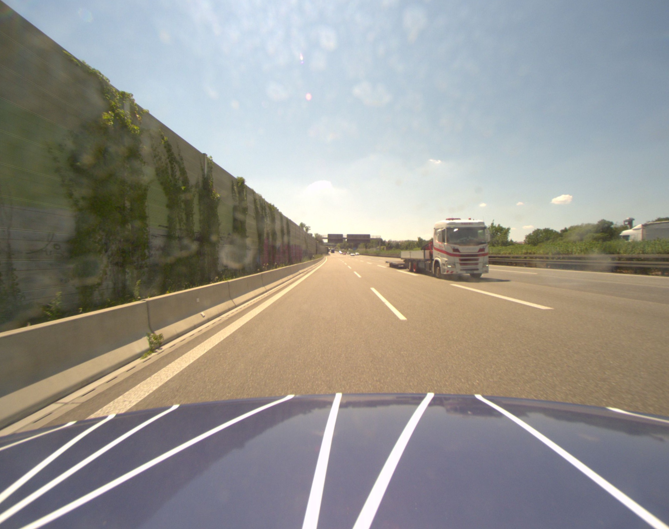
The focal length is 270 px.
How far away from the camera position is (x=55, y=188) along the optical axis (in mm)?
5038

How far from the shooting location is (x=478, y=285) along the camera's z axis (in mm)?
13369

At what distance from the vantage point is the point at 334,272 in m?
24.3

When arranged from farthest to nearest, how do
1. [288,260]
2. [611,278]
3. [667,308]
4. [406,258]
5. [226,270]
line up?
[288,260], [406,258], [611,278], [226,270], [667,308]

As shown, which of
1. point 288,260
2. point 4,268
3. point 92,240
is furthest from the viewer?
point 288,260

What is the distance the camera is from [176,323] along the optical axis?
5653 mm

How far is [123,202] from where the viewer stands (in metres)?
6.46

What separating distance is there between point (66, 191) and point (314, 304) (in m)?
6.60

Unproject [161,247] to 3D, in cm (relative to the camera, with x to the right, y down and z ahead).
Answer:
(-509, -52, 806)

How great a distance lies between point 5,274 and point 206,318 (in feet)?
10.9

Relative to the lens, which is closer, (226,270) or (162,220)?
(162,220)

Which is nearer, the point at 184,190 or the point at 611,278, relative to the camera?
the point at 184,190

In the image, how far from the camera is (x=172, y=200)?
8381mm

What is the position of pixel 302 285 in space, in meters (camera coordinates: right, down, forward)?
(-1.73, 1.15, 14.81)

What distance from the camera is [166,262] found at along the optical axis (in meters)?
8.03

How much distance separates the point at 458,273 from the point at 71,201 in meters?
18.4

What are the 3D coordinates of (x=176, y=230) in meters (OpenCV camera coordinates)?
(-5.08, -1.08, 8.82)

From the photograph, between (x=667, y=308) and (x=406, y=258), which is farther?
(x=406, y=258)

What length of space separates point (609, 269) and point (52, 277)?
93.1ft

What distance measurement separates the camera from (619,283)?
507 inches

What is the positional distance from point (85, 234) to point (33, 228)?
2.73 ft

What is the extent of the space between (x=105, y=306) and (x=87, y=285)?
0.60 m

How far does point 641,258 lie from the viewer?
15388 mm
